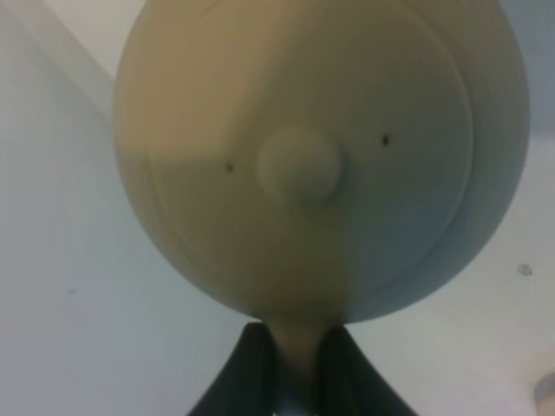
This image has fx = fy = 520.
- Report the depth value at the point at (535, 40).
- 6.5in
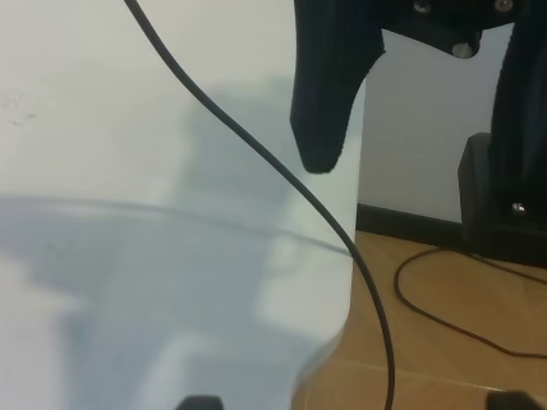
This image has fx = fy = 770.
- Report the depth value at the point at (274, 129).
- 20.6in
